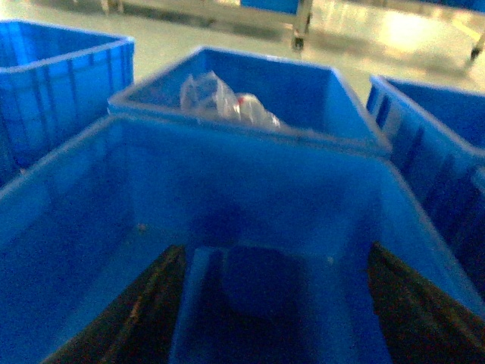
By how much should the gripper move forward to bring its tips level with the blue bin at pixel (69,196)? 6.1 inches.
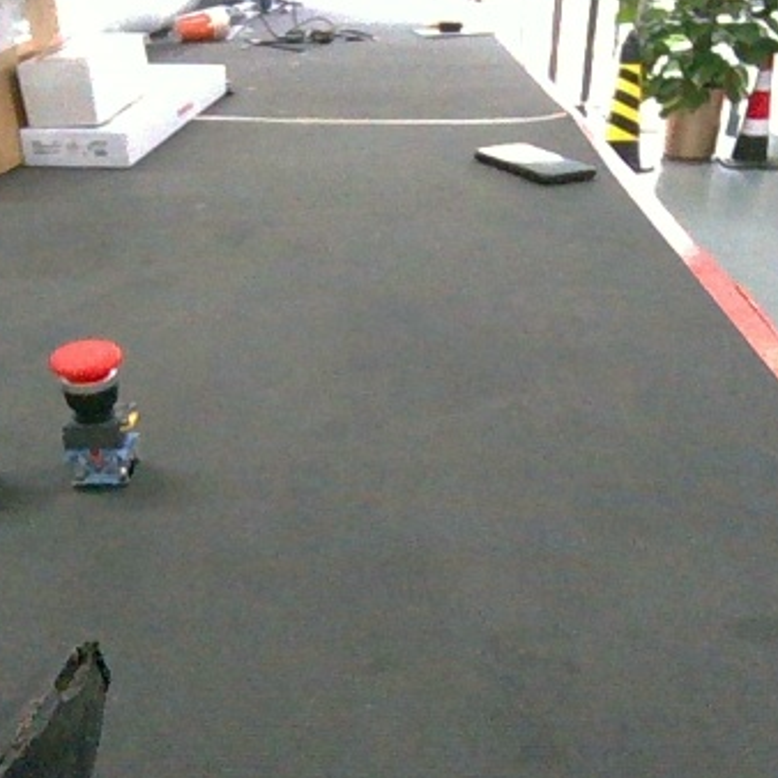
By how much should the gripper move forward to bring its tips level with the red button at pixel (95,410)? 14.6 inches.
